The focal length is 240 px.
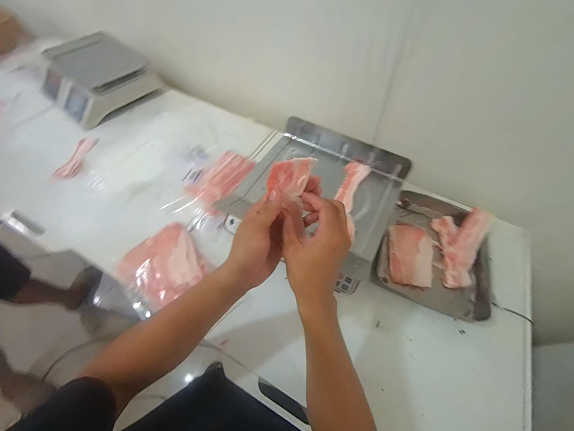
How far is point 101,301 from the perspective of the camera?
5.024ft

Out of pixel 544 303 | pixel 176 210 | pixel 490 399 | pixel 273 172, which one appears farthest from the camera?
pixel 544 303

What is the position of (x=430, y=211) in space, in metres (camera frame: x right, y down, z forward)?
(0.395, -0.011, 0.676)

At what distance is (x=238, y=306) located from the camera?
1.782 feet

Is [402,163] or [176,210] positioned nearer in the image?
[402,163]

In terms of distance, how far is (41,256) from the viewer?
1.27 metres

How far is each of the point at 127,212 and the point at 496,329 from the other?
3.139 ft

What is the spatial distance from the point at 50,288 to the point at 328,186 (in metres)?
1.62

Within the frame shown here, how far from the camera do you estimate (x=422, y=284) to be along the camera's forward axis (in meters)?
0.58

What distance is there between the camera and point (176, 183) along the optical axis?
2.321 ft

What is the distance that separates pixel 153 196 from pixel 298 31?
61.5cm

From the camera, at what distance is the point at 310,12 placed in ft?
2.11

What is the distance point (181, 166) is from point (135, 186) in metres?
0.14

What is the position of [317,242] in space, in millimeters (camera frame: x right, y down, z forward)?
(37, 32, 295)

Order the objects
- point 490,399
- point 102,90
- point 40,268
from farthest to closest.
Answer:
1. point 40,268
2. point 102,90
3. point 490,399

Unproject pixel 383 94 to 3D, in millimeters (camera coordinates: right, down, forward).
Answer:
(257, -323, 656)

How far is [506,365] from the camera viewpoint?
495 mm

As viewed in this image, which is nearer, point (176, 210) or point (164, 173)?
point (176, 210)

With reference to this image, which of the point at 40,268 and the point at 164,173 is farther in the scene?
the point at 40,268

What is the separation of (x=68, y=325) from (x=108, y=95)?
134.9 centimetres

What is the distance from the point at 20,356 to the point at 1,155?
1095 millimetres

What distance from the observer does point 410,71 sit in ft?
2.00

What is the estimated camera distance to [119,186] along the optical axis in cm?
73.6
